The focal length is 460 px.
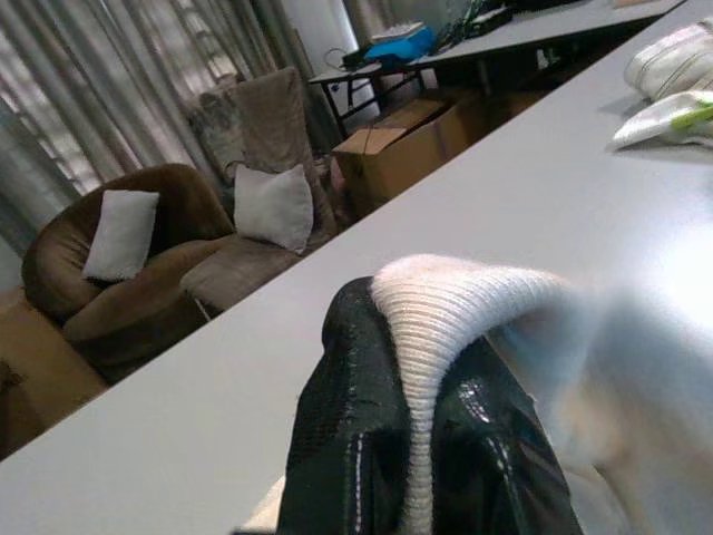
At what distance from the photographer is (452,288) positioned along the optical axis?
0.068 meters

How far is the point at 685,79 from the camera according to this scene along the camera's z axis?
0.537 metres

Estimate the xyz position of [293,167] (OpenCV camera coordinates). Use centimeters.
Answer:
(-19.5, -28.9, 130.0)

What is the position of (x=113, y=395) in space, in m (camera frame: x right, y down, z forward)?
(-0.307, 0.158, 0.551)

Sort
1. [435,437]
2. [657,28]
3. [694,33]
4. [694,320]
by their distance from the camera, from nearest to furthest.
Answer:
[435,437]
[694,320]
[694,33]
[657,28]

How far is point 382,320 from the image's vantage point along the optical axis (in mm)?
68

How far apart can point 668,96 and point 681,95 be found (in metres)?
0.038

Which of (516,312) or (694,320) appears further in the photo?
(694,320)

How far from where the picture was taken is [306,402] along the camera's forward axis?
63 mm

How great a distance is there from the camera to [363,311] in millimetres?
69

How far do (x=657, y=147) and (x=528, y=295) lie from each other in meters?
0.568

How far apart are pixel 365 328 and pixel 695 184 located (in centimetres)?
51.0

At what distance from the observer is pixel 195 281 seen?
1.353 meters

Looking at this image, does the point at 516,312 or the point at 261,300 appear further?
the point at 261,300

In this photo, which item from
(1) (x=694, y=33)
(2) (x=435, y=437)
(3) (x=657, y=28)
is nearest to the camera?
(2) (x=435, y=437)

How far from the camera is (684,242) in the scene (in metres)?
0.388

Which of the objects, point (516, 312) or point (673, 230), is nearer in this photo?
point (516, 312)

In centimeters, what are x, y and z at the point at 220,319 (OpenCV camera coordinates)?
(-19.2, 7.1, 60.9)

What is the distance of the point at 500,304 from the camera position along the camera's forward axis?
2.70 inches

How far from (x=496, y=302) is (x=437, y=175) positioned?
26.53 inches

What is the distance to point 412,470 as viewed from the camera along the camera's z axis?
59 mm

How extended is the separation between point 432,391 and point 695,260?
0.408 meters

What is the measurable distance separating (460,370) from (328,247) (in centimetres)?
60.3
